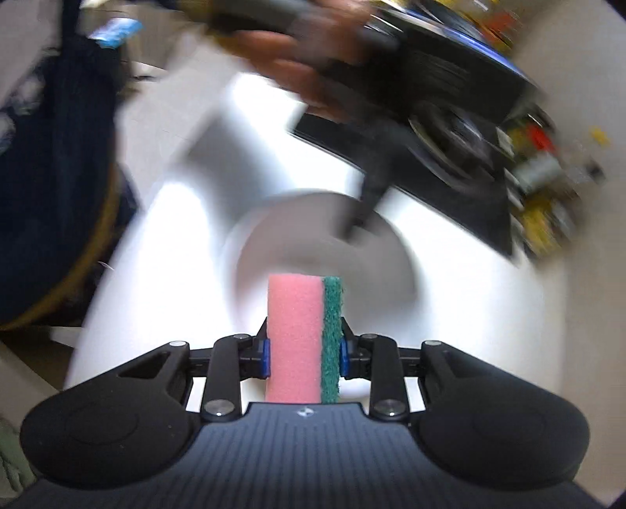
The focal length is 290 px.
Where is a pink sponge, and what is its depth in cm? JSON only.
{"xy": [294, 296], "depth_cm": 10.9}
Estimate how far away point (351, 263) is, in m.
0.27
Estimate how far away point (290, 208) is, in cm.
24.7
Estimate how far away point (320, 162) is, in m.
0.33
